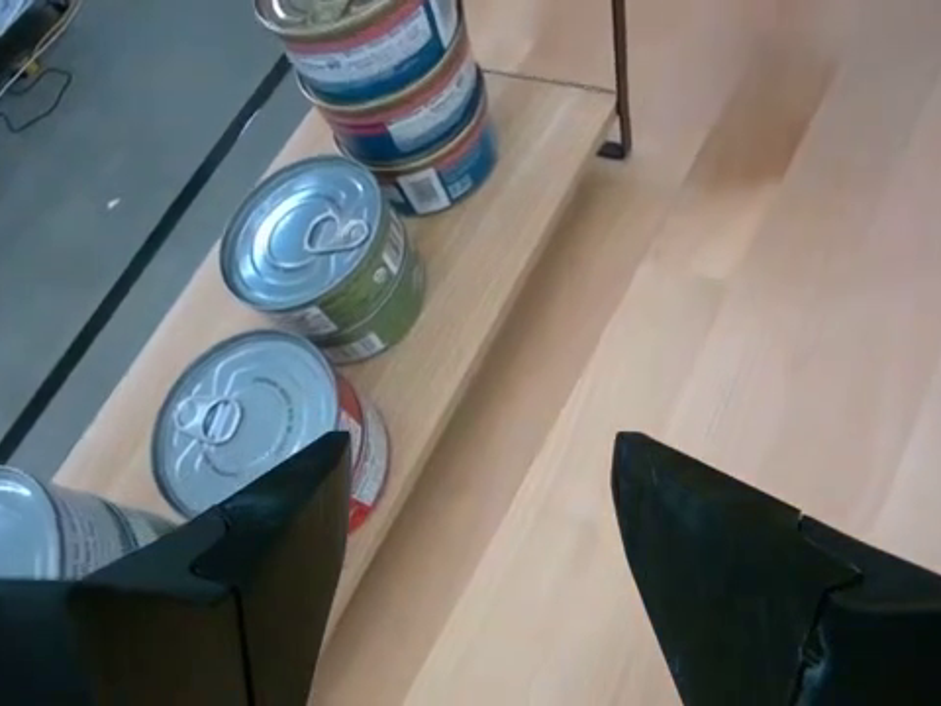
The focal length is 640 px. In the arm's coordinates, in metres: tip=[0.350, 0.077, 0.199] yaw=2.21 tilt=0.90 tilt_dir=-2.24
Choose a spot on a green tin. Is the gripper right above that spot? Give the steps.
Green tin: at (324, 246)
Going straight down, the gripper lands at: (586, 617)
Error right in the image ~ -0.087 m
Error up in the image ~ 0.147 m
Image right, in the arm's axes = (cos(yaw), sin(yaw)) = (cos(2.21), sin(2.21)) = (-0.597, 0.803)
Image up, in the arm's axes = (-sin(yaw), cos(yaw)) = (-0.803, -0.597)
Move = error right * image right + error up * image up = -0.087 * (-0.597, 0.803) + 0.147 * (-0.803, -0.597) = (-0.066, -0.158) m
Goal = tip + move = (0.350, 0.077) + (-0.066, -0.158) = (0.284, -0.081) m
Distance to move = sqrt((-0.066)**2 + (-0.158)**2) = 0.171 m
Lined up (within 0.02 m)? 0.171 >= 0.02, so no
